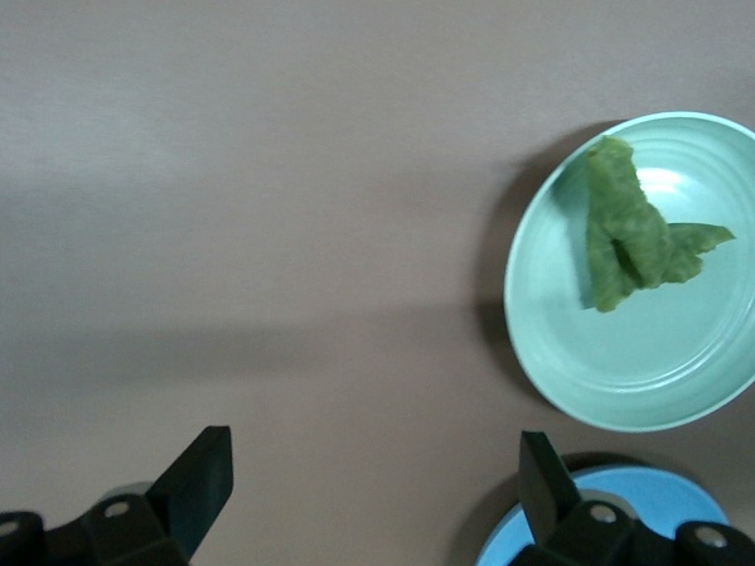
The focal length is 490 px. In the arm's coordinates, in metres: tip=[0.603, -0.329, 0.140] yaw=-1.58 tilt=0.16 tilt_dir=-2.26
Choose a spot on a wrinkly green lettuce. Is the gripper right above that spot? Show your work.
Wrinkly green lettuce: pixel (637, 251)
Where the gripper would land: (362, 327)
Offset right in the picture ≈ 0.162 m
Offset up in the picture ≈ 0.045 m
Picture right, in the arm's axes = (cos(yaw), sin(yaw)) = (cos(-1.58), sin(-1.58)) = (-0.009, -1.000)
Picture up, in the arm's axes = (-sin(yaw), cos(yaw)) = (1.000, -0.009)
Move = offset right · picture right + offset up · picture up = 0.162 · (-0.009, -1.000) + 0.045 · (1.000, -0.009) = (0.044, -0.162) m
Goal = tip + move = (0.603, -0.329) + (0.044, -0.162) = (0.647, -0.491) m
Distance to move = √(0.044² + (-0.162)²) = 0.168 m
Lined up (within 0.02 m)? 0.168 ≥ 0.02, so no
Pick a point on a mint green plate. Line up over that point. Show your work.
Mint green plate: pixel (651, 364)
Where the gripper would land: (362, 327)
Offset right in the picture ≈ 0.190 m
Offset up in the picture ≈ -0.035 m
Picture right, in the arm's axes = (cos(yaw), sin(yaw)) = (cos(-1.58), sin(-1.58)) = (-0.009, -1.000)
Picture up, in the arm's axes = (-sin(yaw), cos(yaw)) = (1.000, -0.009)
Move = offset right · picture right + offset up · picture up = 0.190 · (-0.009, -1.000) + (-0.035) · (1.000, -0.009) = (-0.037, -0.190) m
Goal = tip + move = (0.603, -0.329) + (-0.037, -0.190) = (0.566, -0.519) m
Distance to move = √((-0.037)² + (-0.190)²) = 0.194 m
Already lined up (within 0.02 m)? 0.194 ≥ 0.02, so no
